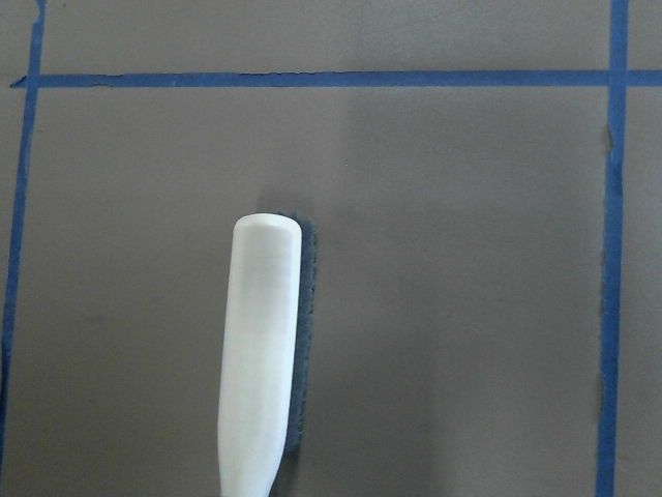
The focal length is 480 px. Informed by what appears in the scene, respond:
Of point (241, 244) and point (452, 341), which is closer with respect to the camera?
point (241, 244)

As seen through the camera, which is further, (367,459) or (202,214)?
(202,214)

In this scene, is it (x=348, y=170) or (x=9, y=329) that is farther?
(x=9, y=329)

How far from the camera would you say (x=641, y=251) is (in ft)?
0.930

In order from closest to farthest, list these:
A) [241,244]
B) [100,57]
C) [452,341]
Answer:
1. [241,244]
2. [452,341]
3. [100,57]

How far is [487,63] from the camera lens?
30.4 centimetres

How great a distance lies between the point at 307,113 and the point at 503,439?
0.241m

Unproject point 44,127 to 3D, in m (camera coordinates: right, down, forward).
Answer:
(-0.213, -0.088, 0.354)

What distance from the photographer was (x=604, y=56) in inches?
11.52

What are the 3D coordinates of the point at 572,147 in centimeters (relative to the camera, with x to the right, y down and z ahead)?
(14.7, -6.1, 29.3)

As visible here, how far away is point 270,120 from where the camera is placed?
1.066 feet

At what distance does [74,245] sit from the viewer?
345mm

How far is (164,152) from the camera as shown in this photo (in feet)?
1.105

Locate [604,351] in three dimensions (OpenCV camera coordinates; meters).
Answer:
(0.162, 0.062, 0.284)

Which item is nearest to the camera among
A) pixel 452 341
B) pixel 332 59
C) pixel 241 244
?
pixel 241 244

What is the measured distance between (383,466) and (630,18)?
0.317 meters

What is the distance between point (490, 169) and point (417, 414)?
0.161m

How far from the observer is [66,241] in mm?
346

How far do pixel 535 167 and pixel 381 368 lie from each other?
0.519 feet

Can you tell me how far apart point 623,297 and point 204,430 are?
27.8 cm

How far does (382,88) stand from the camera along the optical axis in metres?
0.314

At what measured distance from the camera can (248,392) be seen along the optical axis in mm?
261

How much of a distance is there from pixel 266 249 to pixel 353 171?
8.7 cm
